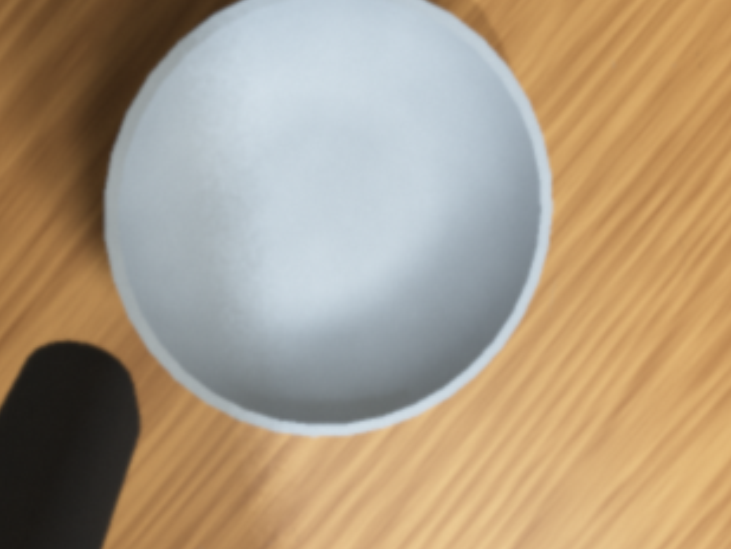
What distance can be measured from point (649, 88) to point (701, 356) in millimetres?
87

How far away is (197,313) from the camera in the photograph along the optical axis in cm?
21.8

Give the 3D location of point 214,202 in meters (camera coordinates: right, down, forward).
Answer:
(-0.039, -0.018, 0.222)

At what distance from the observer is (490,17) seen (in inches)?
9.19

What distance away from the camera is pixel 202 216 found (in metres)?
0.220

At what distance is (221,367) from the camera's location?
0.711ft

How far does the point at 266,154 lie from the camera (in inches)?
8.76

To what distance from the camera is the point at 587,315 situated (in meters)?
0.260

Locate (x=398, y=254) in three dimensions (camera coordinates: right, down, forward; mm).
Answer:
(9, -5, 237)

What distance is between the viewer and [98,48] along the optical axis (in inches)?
8.32

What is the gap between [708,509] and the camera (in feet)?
0.945
